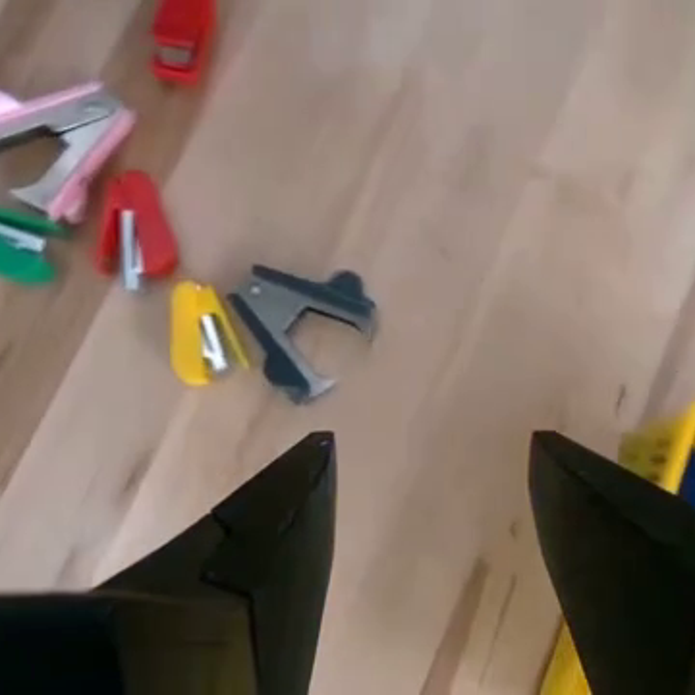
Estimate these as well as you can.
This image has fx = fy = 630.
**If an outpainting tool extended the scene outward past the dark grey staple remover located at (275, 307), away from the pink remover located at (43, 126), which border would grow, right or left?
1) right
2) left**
1

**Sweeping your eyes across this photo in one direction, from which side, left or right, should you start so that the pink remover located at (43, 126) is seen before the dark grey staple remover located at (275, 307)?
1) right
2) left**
2

